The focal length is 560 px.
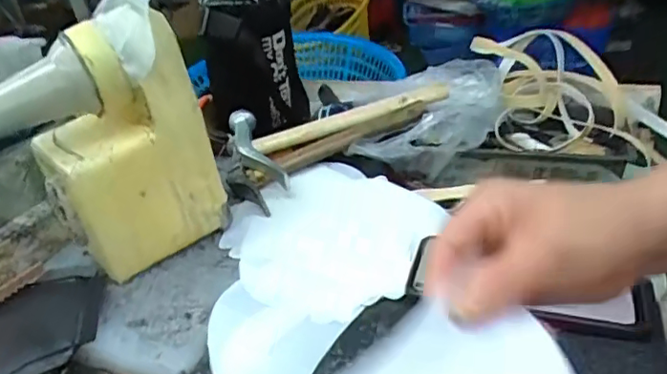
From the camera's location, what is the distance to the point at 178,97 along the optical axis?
465 mm

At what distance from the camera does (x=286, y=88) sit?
0.699 m

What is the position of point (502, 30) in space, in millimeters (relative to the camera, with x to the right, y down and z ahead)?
(686, -640, 2326)

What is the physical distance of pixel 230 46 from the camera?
639mm

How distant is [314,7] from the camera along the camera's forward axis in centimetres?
228.5

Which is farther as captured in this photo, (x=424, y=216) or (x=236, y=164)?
(x=236, y=164)

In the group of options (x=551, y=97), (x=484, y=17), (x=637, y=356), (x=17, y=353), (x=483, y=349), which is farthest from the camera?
(x=484, y=17)

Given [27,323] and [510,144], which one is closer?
[27,323]

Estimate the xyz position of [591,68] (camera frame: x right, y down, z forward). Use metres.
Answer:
(0.276, -0.127, 0.612)

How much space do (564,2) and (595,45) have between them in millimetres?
194

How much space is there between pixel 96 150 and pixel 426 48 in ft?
6.870

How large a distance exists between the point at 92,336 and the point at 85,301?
0.117 ft

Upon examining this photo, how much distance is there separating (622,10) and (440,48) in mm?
777

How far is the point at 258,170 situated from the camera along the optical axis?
57.6cm

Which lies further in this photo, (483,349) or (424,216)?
(424,216)

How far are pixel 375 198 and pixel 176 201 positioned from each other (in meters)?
0.185

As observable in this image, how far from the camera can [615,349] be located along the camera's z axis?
37.6 centimetres

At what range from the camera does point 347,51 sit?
1321mm

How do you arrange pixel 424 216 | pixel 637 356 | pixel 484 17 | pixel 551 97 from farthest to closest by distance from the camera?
pixel 484 17, pixel 551 97, pixel 424 216, pixel 637 356

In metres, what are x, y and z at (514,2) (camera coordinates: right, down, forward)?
(0.660, -0.675, 2.087)

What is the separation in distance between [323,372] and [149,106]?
9.85 inches

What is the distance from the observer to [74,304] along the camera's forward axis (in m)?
0.441

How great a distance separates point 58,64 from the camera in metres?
0.420
